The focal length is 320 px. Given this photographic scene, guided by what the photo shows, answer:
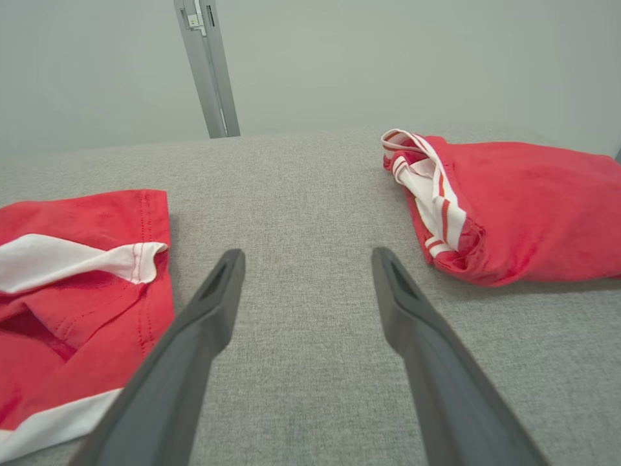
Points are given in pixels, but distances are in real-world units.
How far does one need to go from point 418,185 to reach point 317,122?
543mm

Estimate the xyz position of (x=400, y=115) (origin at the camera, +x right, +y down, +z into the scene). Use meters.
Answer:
(0.205, -0.266, 0.734)

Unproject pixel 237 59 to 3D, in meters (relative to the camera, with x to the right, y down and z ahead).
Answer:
(-0.152, -0.361, 0.653)

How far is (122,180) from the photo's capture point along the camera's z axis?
0.328 m

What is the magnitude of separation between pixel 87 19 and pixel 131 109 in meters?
0.180

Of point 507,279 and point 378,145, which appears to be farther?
point 378,145

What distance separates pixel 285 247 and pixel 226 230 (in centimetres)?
5.2

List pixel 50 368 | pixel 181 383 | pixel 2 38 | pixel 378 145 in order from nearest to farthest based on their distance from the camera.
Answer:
pixel 181 383
pixel 50 368
pixel 378 145
pixel 2 38

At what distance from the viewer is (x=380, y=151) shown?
359mm

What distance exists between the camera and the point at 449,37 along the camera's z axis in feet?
2.102

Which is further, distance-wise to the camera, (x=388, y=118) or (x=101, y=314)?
(x=388, y=118)

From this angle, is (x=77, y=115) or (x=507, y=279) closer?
(x=507, y=279)

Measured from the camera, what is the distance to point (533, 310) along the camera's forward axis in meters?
0.191

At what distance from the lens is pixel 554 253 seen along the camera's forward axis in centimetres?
18.8

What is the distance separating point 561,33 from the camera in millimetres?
635

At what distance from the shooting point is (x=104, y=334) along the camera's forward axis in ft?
0.520

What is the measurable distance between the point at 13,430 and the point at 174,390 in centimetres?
16.2

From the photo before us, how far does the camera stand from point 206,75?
0.662 meters

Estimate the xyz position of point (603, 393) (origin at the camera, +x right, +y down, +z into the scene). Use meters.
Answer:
(0.143, 0.078, 0.156)

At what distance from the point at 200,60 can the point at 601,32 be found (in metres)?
0.814

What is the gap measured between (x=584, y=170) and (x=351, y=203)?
0.554 ft

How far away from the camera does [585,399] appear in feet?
0.507

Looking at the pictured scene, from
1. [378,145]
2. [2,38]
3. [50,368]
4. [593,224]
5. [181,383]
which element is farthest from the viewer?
[2,38]
